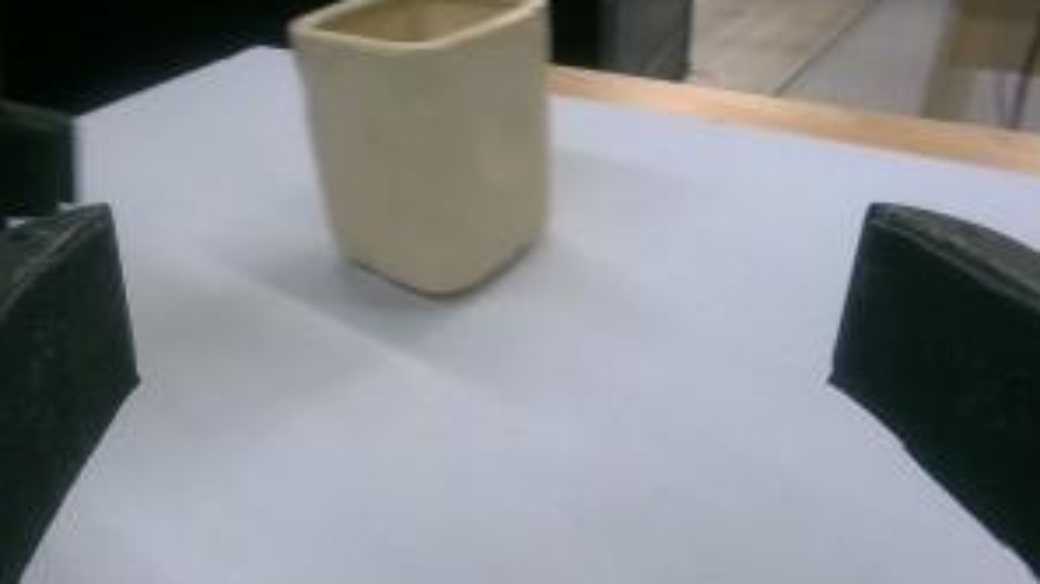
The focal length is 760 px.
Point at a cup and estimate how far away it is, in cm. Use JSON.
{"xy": [421, 54], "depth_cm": 25.5}
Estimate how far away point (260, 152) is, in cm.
46.8
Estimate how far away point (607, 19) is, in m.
1.602
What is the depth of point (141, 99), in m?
0.579
